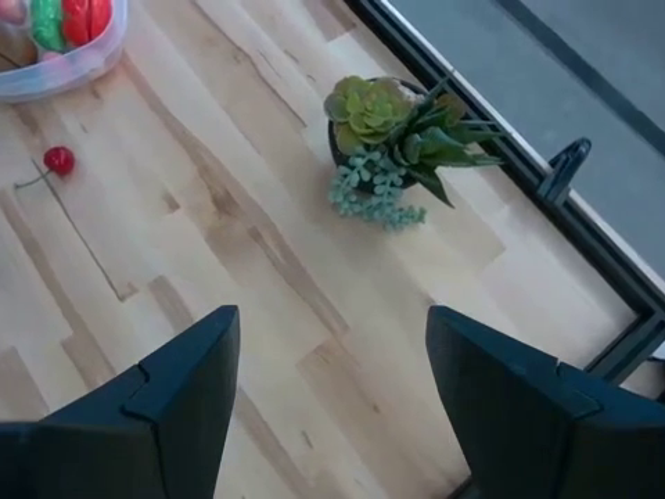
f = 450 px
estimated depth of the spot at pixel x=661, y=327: 39.9 centimeters
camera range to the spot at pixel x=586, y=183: 153.6 centimeters
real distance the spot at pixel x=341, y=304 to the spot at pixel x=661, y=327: 27.3 centimeters
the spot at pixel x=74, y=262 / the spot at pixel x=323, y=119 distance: 26.5 centimeters
